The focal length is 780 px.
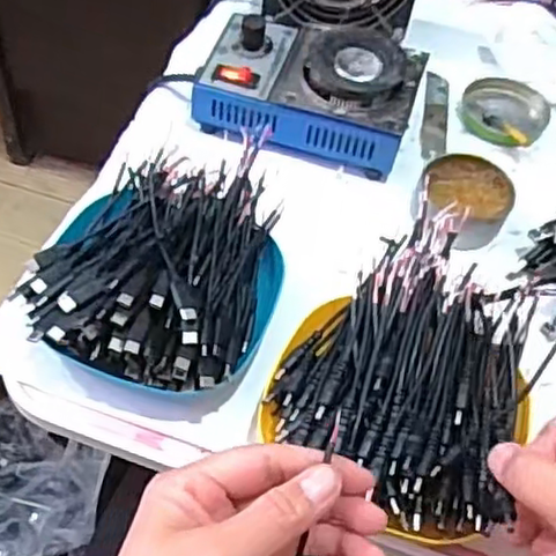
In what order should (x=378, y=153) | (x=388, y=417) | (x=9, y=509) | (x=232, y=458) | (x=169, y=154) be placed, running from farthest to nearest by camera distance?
(x=9, y=509)
(x=378, y=153)
(x=169, y=154)
(x=388, y=417)
(x=232, y=458)

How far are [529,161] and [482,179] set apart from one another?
0.209 feet

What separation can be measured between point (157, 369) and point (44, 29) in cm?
80.1

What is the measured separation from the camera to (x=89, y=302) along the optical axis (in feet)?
1.369

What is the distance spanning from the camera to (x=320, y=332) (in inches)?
17.61

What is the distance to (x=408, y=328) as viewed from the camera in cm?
43.2

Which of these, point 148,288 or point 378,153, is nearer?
point 148,288

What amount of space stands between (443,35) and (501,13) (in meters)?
0.049

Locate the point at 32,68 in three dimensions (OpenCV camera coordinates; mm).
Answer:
(-351, -295, 1131)

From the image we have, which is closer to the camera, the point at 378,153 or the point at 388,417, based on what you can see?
the point at 388,417

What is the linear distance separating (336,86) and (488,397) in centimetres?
25.0

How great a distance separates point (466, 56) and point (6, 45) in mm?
694

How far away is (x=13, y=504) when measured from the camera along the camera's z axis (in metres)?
0.627

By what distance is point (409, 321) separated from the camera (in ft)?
1.425

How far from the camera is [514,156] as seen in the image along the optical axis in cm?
60.7

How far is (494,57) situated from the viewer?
66.6cm

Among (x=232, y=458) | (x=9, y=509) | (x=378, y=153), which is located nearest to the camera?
(x=232, y=458)

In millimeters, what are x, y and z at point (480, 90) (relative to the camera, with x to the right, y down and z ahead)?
(155, -142, 637)

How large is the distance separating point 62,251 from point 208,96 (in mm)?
174

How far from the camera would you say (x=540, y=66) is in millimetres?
653

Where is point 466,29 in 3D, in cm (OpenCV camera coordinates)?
(15.4, -20.2, 68.6)

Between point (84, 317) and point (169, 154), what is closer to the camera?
point (84, 317)

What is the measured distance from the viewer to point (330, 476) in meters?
0.309
